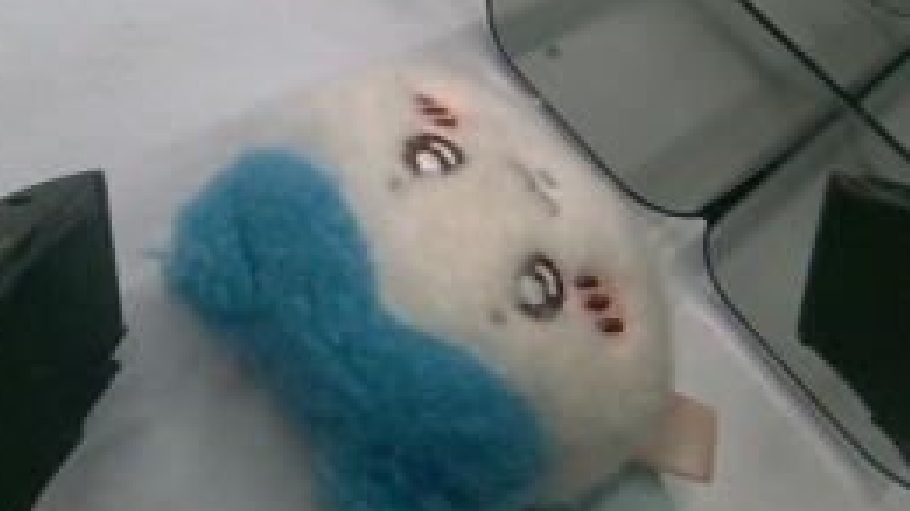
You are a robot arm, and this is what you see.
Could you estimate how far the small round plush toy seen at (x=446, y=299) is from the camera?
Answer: 84 mm.
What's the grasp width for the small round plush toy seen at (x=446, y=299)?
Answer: 51 mm.
